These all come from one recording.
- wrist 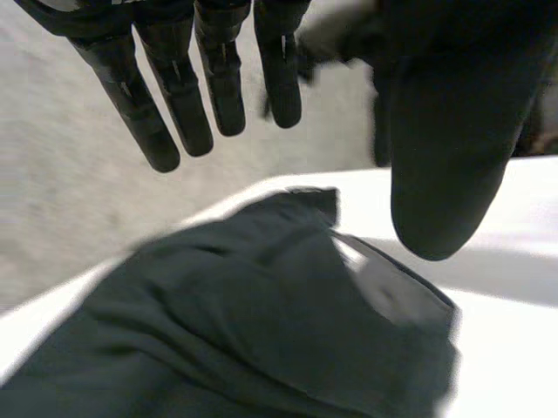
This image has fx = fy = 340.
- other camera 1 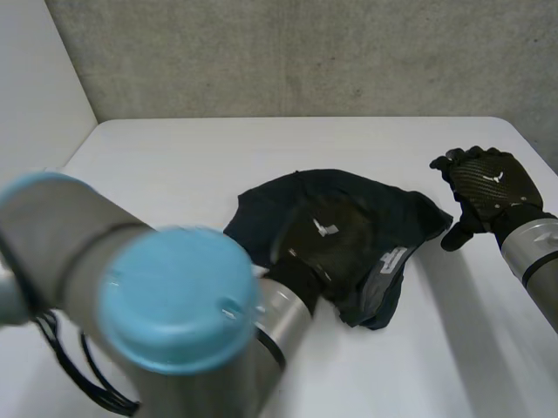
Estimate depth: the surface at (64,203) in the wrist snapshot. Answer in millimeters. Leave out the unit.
647
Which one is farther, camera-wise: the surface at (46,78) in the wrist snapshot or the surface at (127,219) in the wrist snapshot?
surface at (127,219) in the wrist snapshot
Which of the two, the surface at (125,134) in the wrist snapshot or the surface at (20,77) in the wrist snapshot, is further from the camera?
surface at (125,134) in the wrist snapshot
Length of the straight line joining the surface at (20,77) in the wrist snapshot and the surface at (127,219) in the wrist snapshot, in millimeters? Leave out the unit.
315
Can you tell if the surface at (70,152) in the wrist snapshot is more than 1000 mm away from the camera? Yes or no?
no
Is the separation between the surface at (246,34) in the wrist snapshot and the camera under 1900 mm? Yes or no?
yes
